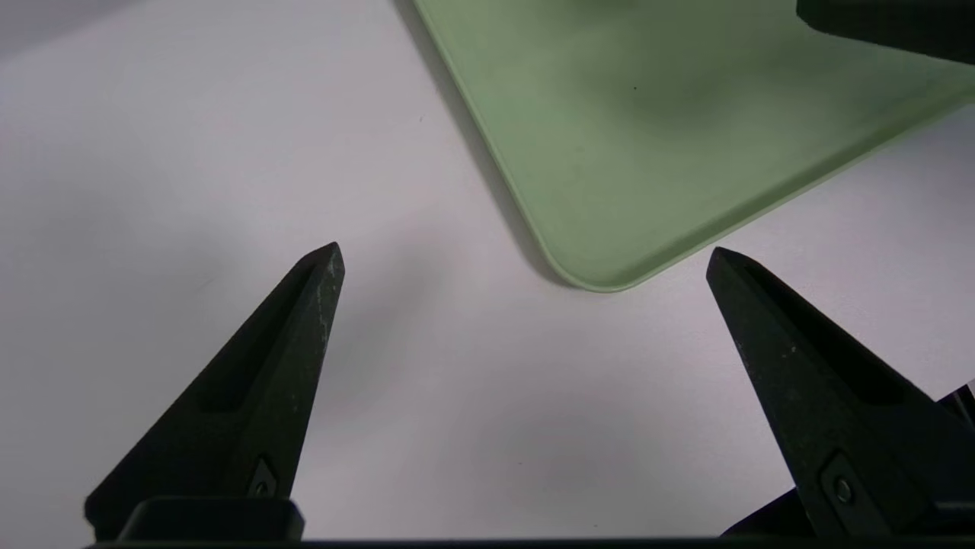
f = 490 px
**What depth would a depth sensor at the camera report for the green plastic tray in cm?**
About 24.9 centimeters.

